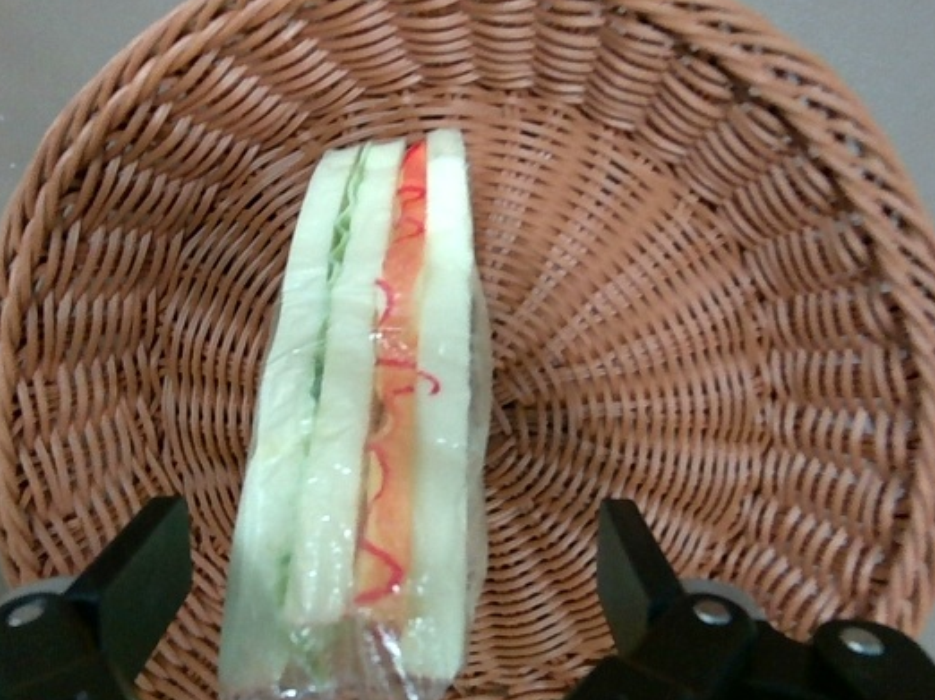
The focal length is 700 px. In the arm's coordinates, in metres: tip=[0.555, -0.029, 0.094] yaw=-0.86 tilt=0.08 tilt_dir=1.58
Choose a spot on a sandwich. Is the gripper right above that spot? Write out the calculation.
Sandwich: pixel (366, 421)
Where the gripper would land: (399, 509)
Error right in the image: about -0.006 m
Error up in the image: about 0.024 m
Image right, in the arm's axes = (cos(yaw), sin(yaw)) = (cos(-0.86), sin(-0.86)) = (0.652, -0.758)
Image up, in the arm's axes = (-sin(yaw), cos(yaw)) = (0.758, 0.652)
Move = error right * image right + error up * image up = -0.006 * (0.652, -0.758) + 0.024 * (0.758, 0.652) = (0.014, 0.020) m
Goal = tip + move = (0.555, -0.029) + (0.014, 0.020) = (0.569, -0.009) m
Length of the move = sqrt(0.014^2 + 0.020^2) = 0.024 m
Lined up (within 0.02 m)? 0.024 >= 0.02, so no
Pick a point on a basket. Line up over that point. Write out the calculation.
Basket: pixel (715, 296)
Where the gripper would land: (399, 509)
Error right in the image: about 0.097 m
Error up in the image: about 0.039 m
Image right, in the arm's axes = (cos(yaw), sin(yaw)) = (cos(-0.86), sin(-0.86)) = (0.652, -0.758)
Image up, in the arm's axes = (-sin(yaw), cos(yaw)) = (0.758, 0.652)
Move = error right * image right + error up * image up = 0.097 * (0.652, -0.758) + 0.039 * (0.758, 0.652) = (0.093, -0.048) m
Goal = tip + move = (0.555, -0.029) + (0.093, -0.048) = (0.648, -0.077) m
Length of the move = sqrt(0.093^2 + (-0.048)^2) = 0.105 m
Lined up before the move (within 0.02 m)? 0.105 >= 0.02, so no
